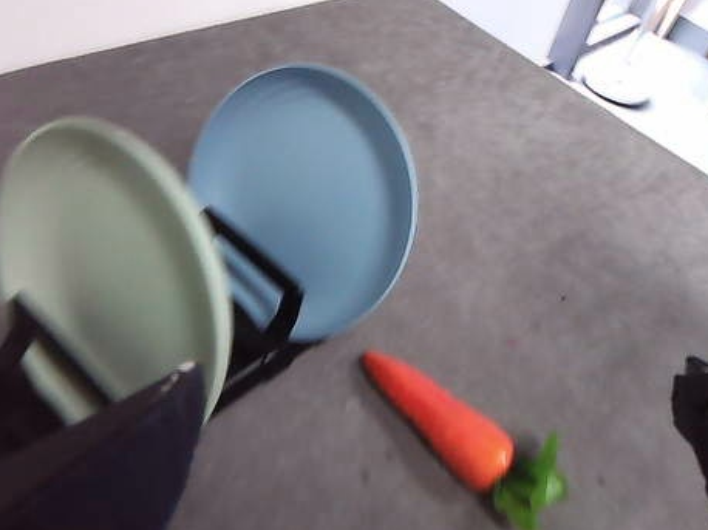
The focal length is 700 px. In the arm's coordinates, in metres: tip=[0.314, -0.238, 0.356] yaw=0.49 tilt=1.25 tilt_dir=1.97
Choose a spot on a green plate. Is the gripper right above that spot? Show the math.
Green plate: at (101, 232)
Spot straight below the gripper: below the image
Gap right in the image ~ -0.170 m
Gap up in the image ~ 0.268 m
Image right, in the arm's axes = (cos(yaw), sin(yaw)) = (cos(0.49), sin(0.49)) = (0.882, 0.471)
Image up, in the arm's axes = (-sin(yaw), cos(yaw)) = (-0.471, 0.882)
Move = gap right * image right + gap up * image up = -0.170 * (0.882, 0.471) + 0.268 * (-0.471, 0.882) = (-0.276, 0.156) m
Target = tip + move = (0.314, -0.238) + (-0.276, 0.156) = (0.038, -0.082) m
Distance to move = sqrt((-0.276)**2 + 0.156**2) = 0.317 m
Lined up (within 0.02 m)? 0.317 >= 0.02, so no
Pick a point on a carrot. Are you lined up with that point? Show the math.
Carrot: at (472, 445)
Spot straight below the gripper: below the image
Gap right in the image ~ 0.096 m
Gap up in the image ~ 0.205 m
Image right, in the arm's axes = (cos(yaw), sin(yaw)) = (cos(0.49), sin(0.49)) = (0.882, 0.471)
Image up, in the arm's axes = (-sin(yaw), cos(yaw)) = (-0.471, 0.882)
Move = gap right * image right + gap up * image up = 0.096 * (0.882, 0.471) + 0.205 * (-0.471, 0.882) = (-0.012, 0.226) m
Target = tip + move = (0.314, -0.238) + (-0.012, 0.226) = (0.302, -0.012) m
Distance to move = sqrt((-0.012)**2 + 0.226**2) = 0.226 m
Lined up (within 0.02 m)? 0.226 >= 0.02, so no
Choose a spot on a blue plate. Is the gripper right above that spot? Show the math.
Blue plate: at (300, 156)
Spot straight below the gripper: below the image
Gap right in the image ~ -0.062 m
Gap up in the image ~ 0.377 m
Image right, in the arm's axes = (cos(yaw), sin(yaw)) = (cos(0.49), sin(0.49)) = (0.882, 0.471)
Image up, in the arm's axes = (-sin(yaw), cos(yaw)) = (-0.471, 0.882)
Move = gap right * image right + gap up * image up = -0.062 * (0.882, 0.471) + 0.377 * (-0.471, 0.882) = (-0.232, 0.303) m
Target = tip + move = (0.314, -0.238) + (-0.232, 0.303) = (0.082, 0.065) m
Distance to move = sqrt((-0.232)**2 + 0.303**2) = 0.382 m
Lined up (within 0.02 m)? 0.382 >= 0.02, so no
